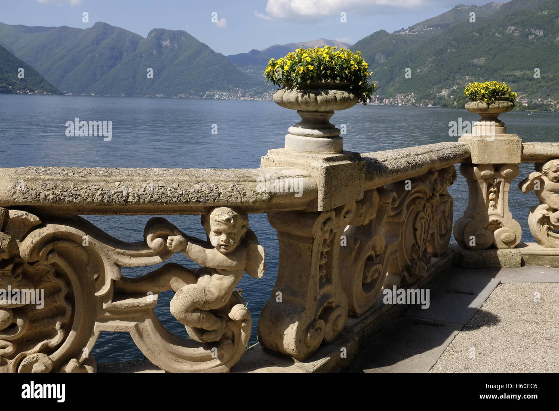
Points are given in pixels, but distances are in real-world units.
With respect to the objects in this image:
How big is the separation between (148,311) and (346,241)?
5.83 ft

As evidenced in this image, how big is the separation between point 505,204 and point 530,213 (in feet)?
1.06

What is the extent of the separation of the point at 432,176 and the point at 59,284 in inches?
145

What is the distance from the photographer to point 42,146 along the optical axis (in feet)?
155

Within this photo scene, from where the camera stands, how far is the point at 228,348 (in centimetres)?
321

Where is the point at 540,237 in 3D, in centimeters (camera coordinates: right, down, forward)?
(308, 38, 662)

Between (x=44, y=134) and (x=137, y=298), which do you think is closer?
(x=137, y=298)

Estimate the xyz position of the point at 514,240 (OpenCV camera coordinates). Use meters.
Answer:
(2.76, 0.41, 6.60)

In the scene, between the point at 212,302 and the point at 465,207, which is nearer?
the point at 212,302

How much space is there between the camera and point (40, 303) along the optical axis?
9.34ft

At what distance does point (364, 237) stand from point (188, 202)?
188 cm

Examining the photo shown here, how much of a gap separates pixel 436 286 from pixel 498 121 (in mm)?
2141

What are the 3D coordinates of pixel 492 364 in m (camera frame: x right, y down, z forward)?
(1.53, 1.14, 4.02)

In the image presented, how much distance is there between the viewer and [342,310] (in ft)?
13.0

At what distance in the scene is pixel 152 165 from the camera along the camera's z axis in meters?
38.4

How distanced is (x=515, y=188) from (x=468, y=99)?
27316 millimetres

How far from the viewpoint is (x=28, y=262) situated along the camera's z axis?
2.74 metres

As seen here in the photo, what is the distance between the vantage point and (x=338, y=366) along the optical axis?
12.5 ft

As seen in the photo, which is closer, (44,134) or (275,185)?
(275,185)

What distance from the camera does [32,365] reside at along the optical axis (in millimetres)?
2859

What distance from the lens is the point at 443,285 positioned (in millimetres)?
5855
